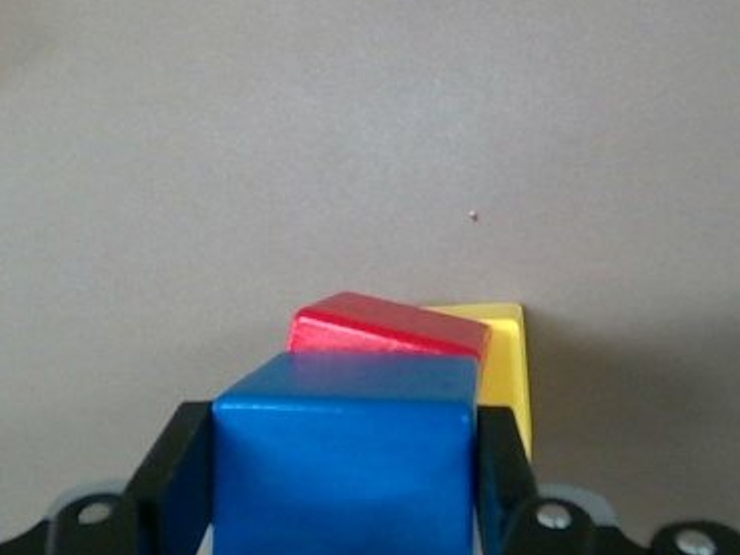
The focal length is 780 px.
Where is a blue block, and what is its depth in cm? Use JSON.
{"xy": [341, 447], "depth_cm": 14.7}
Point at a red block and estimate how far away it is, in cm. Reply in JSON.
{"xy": [349, 321], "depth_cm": 20.3}
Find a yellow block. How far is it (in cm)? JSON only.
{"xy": [506, 383], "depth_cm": 23.9}
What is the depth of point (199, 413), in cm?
14.8
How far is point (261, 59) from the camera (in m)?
0.313
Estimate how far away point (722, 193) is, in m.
0.277
